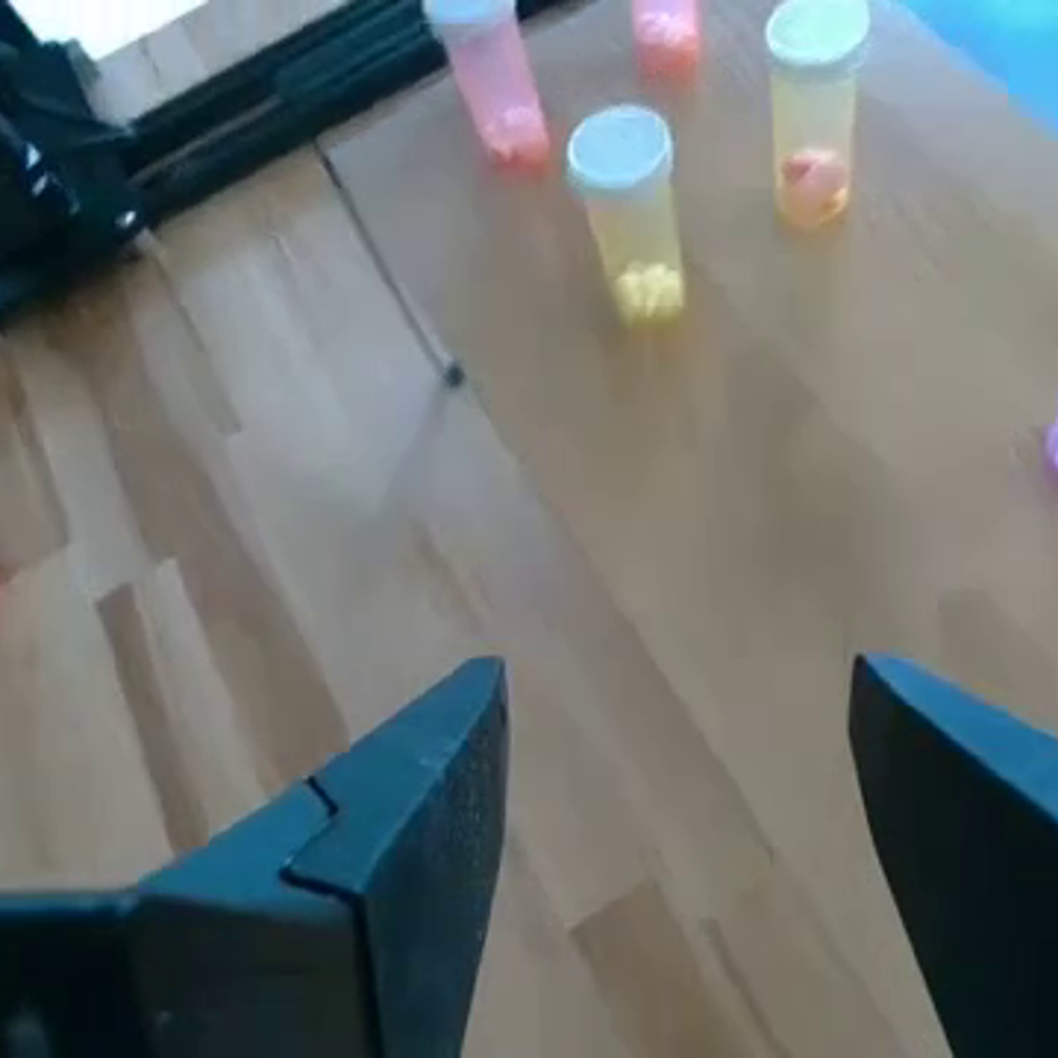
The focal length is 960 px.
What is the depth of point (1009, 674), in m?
0.23
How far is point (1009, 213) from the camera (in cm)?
28.6
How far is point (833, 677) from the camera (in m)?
0.24
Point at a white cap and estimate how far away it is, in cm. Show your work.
Position in the image: (621, 151)
Edge pixels: (568, 149), (671, 149)
Size in the image = 671 - 568 = 103 px
Actual size ≈ 2.6 cm
Depth = focal length × actual size / size in the image = 960 × 2.6 / 103 = 24.2 cm
